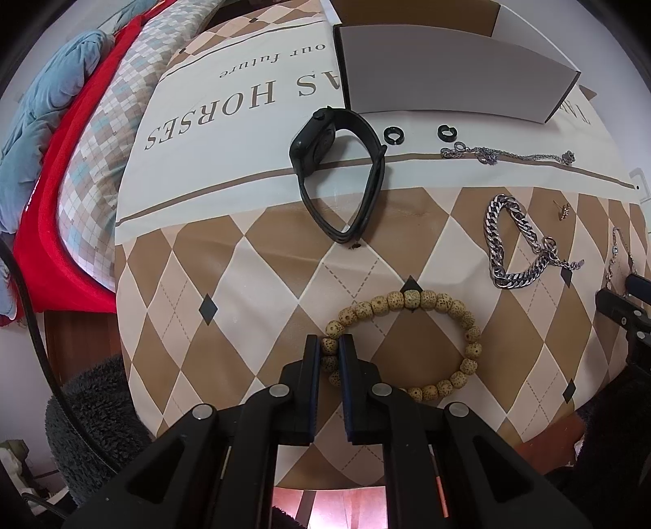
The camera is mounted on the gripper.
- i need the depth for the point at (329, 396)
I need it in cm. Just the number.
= 12.4
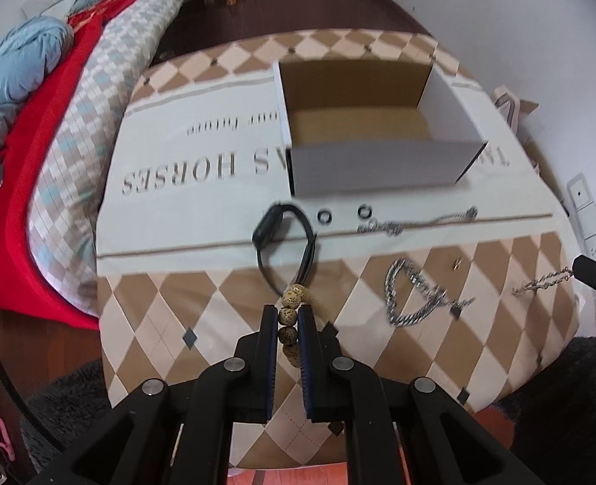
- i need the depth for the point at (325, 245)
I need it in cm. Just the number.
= 22.9
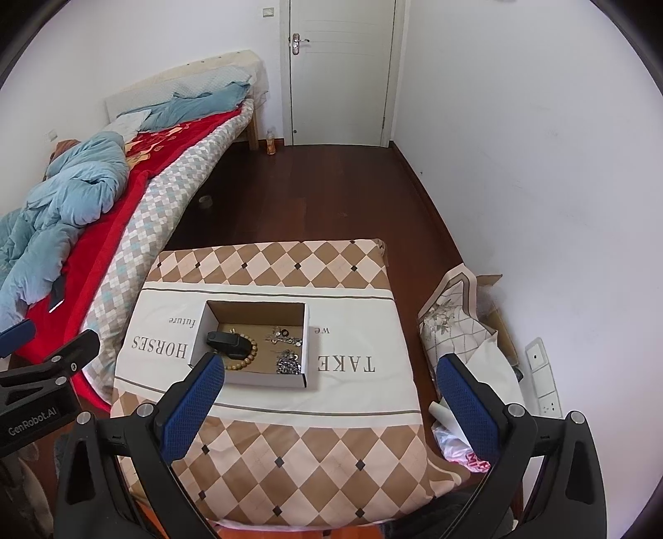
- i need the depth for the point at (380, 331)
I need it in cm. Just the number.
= 45.4
